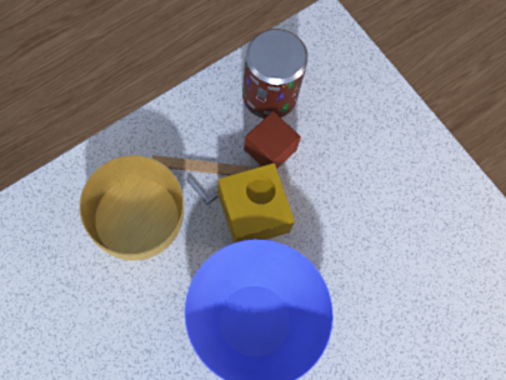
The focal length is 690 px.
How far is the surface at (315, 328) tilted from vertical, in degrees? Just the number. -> 30
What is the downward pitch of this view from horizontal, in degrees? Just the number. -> 71
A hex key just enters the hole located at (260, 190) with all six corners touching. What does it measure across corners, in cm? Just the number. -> 3.6
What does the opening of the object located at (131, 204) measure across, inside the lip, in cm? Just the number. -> 11.9
